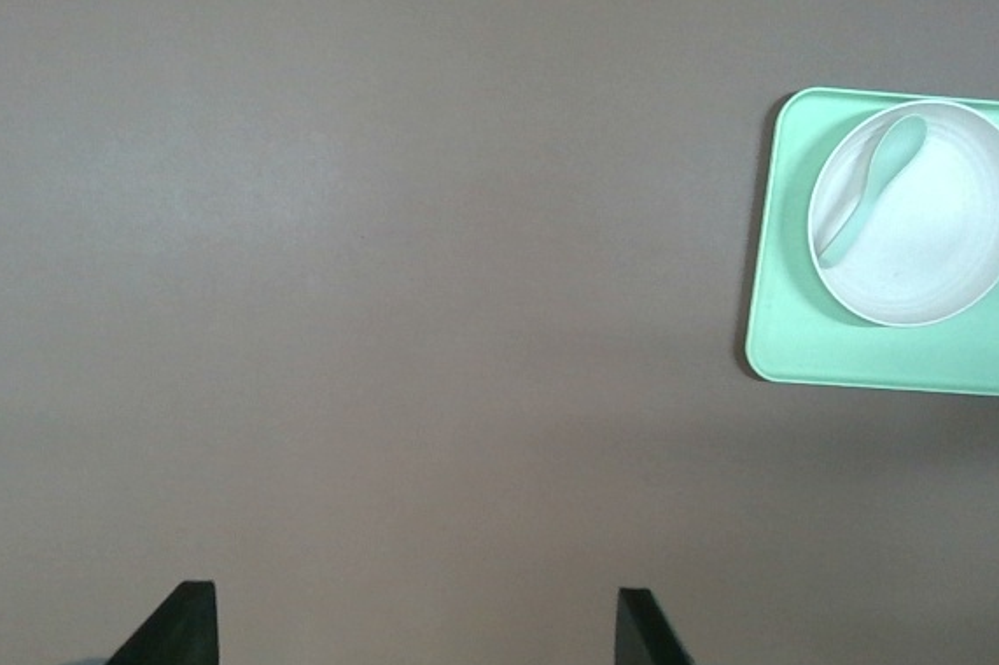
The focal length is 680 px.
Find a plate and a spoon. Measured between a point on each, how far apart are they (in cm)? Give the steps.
Plate: pixel (931, 252), depth: about 61.4 cm
Spoon: pixel (900, 144), depth: about 59.2 cm
Gap across the image: about 10.1 cm
Depth gap = 61.4 - 59.2 = 2.2 cm
Total distance = sqrt(gap across the image^2 + depth gap^2) = sqrt(10.1^2 + 2.2^2) = 10.3 cm
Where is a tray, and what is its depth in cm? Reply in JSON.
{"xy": [802, 336], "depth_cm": 63.7}
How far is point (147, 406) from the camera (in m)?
0.637
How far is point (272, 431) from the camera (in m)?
0.644
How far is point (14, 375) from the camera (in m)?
0.629
